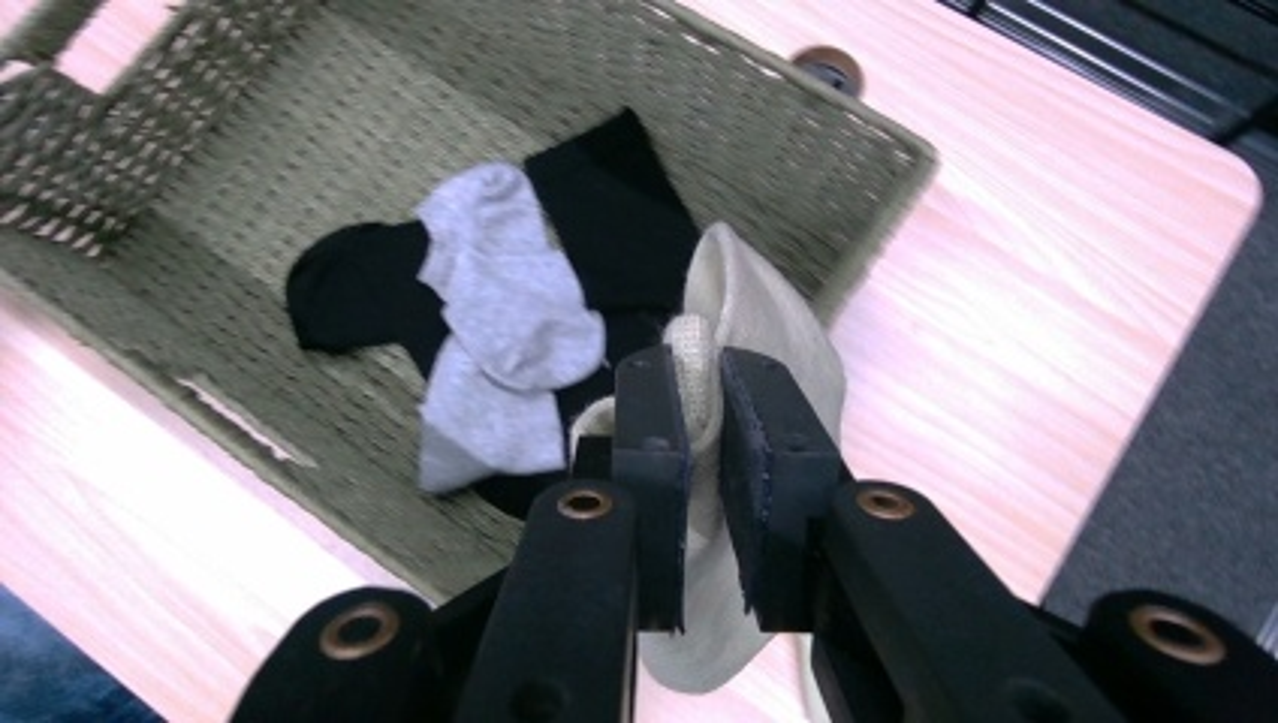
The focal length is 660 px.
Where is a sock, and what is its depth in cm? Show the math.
Location: (604, 191)
Opposite edges: (580, 136), (664, 309)
Size in pixels = √((664 - 580)² + (309 - 136)²) = 192 px
Physical size ≈ 11.5 cm
Depth = focal length × physical size / size in pixels = 660 × 11.5 / 192 = 39.5 cm
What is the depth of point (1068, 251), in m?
0.37
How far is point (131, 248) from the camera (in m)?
0.40
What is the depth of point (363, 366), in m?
0.38
